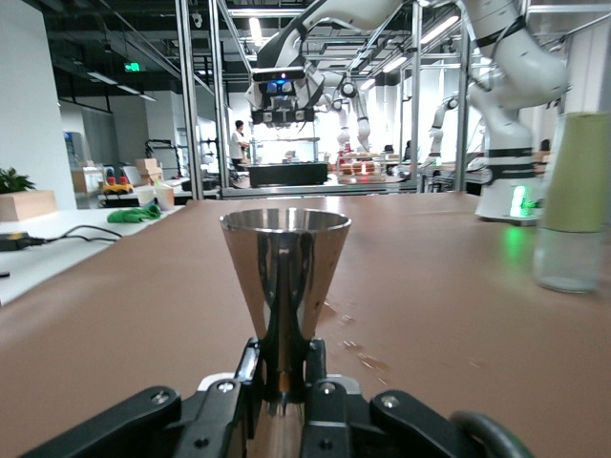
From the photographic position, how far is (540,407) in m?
0.277

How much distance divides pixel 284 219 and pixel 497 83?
948 mm

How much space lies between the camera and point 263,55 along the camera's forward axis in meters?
0.806

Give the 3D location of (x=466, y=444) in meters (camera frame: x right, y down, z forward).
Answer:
(0.040, 0.053, 0.092)

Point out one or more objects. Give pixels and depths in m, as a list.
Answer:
- shiny double-cone steel jigger [285, 287]: 0.125 m

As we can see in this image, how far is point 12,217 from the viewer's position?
132.9 centimetres

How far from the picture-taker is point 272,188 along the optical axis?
2213 millimetres

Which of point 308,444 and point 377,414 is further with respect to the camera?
point 377,414

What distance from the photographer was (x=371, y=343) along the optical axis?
1.250 feet

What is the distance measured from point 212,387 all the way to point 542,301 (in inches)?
18.81

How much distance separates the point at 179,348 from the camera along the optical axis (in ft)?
1.254

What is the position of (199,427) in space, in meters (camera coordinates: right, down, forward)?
(-0.027, 0.049, 0.092)

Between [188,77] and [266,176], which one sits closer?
[188,77]

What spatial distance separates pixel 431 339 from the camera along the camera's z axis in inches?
15.18

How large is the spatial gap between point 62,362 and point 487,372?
15.83 inches

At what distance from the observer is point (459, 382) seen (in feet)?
1.021

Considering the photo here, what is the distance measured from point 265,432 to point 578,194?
0.497m

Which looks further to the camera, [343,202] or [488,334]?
[343,202]
